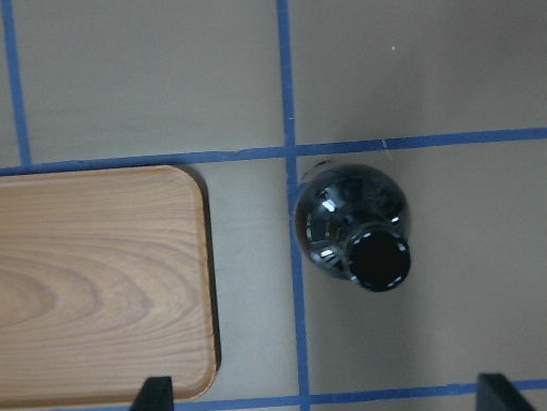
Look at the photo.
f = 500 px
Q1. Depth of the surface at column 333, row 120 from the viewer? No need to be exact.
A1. Roughly 45 centimetres.

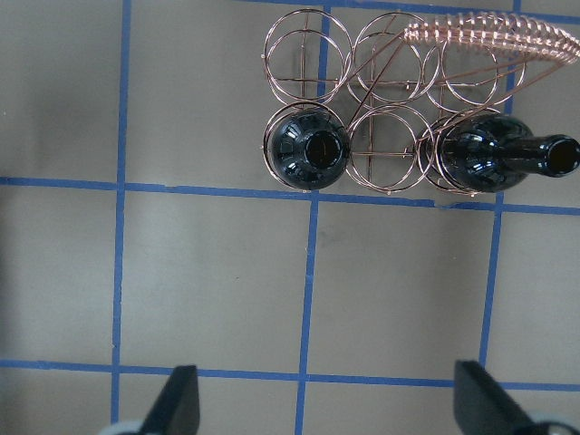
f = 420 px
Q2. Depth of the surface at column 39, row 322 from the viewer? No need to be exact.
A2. Roughly 54 centimetres.

